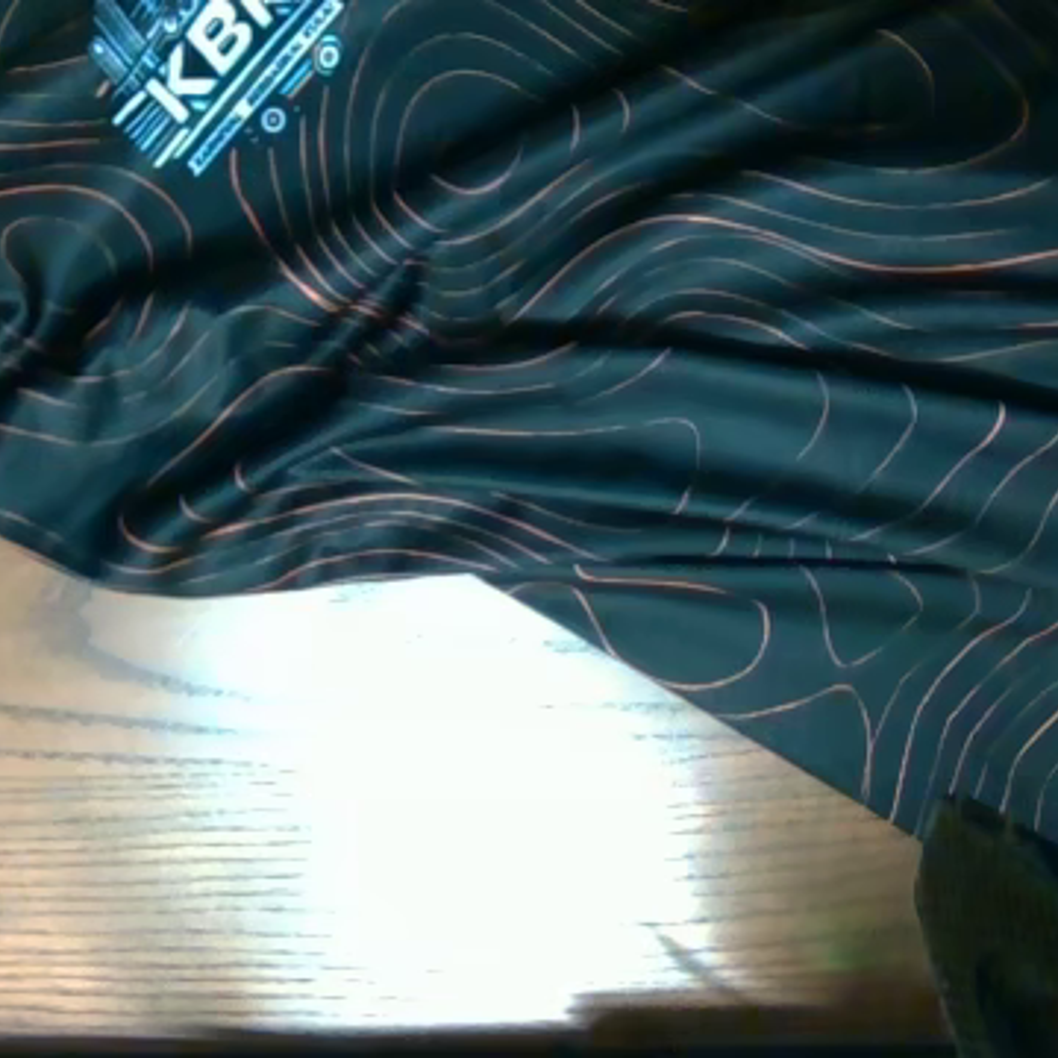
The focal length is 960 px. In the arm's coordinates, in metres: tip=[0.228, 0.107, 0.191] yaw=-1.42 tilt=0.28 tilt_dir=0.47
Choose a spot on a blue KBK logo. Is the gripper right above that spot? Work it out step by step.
Blue KBK logo: pixel (207, 63)
Spot straight below the gripper: (505, 531)
Gap right in the picture: about -0.084 m
Gap up in the picture: about 0.131 m
Picture right, in the arm's axes = (cos(yaw), sin(yaw)) = (cos(-1.42), sin(-1.42)) = (0.150, -0.989)
Picture up, in the arm's axes = (-sin(yaw), cos(yaw)) = (0.989, 0.150)
Move = gap right * picture right + gap up * picture up = -0.084 * (0.150, -0.989) + 0.131 * (0.989, 0.150) = (0.117, 0.103) m
New position = tip + move = (0.228, 0.107) + (0.117, 0.103) = (0.345, 0.210) m
Distance to move = sqrt(0.117^2 + 0.103^2) = 0.156 m
Lined up (within 0.02 m)? 0.156 >= 0.02, so no
